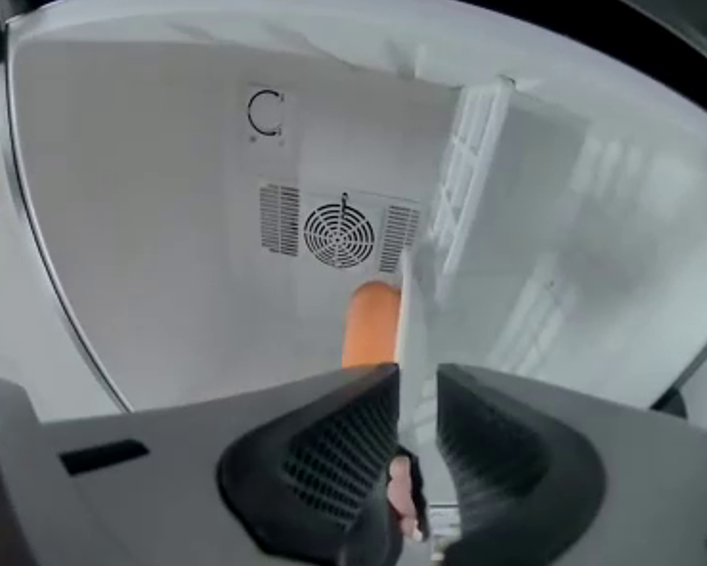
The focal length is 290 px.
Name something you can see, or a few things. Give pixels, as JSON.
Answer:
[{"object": "food", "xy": [367, 326]}]

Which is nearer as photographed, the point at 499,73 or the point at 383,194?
the point at 499,73

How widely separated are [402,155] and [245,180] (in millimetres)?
177

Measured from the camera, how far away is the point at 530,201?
10.34 inches

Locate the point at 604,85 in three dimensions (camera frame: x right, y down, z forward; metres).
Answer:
(0.071, -0.055, 0.050)

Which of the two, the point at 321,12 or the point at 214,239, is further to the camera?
the point at 214,239

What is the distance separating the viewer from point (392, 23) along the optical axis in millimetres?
55

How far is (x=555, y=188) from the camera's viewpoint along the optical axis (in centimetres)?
24.7

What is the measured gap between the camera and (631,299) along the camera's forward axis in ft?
0.548

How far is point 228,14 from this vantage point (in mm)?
63

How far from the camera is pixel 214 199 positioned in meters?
0.318

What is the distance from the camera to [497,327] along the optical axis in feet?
1.233

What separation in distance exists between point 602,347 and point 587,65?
245mm

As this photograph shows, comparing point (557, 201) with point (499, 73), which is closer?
point (499, 73)

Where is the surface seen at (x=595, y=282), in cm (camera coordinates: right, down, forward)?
(22.0, 0.8, 21.1)

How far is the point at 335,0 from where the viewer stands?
2.01 inches

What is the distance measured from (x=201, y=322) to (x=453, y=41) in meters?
0.350

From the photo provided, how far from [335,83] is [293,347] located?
1.097 ft
